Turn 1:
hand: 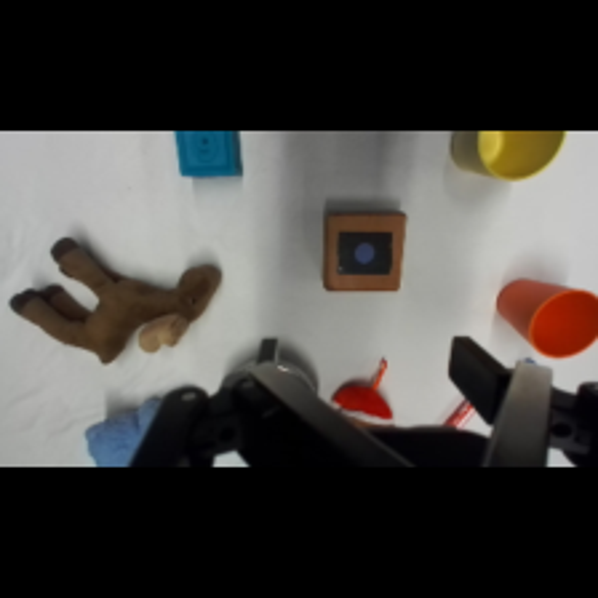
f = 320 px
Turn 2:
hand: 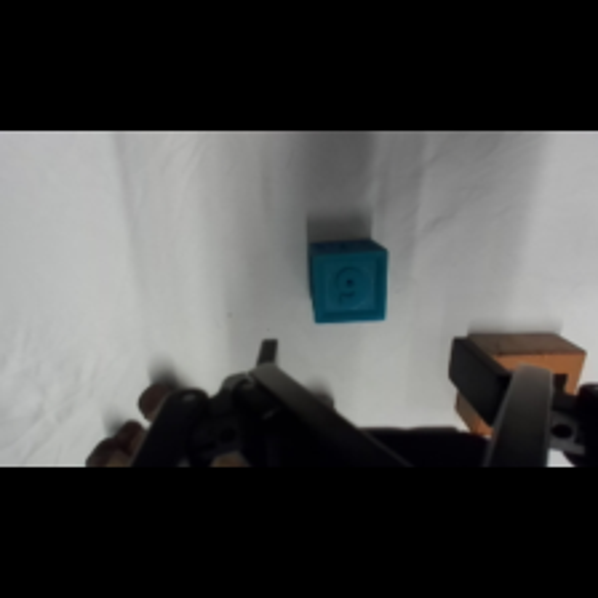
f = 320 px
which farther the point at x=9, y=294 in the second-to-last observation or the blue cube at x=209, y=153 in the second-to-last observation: the point at x=9, y=294 in the second-to-last observation
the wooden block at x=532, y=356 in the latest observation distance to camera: 276 millimetres
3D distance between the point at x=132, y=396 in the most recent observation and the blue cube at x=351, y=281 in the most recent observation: 254 millimetres
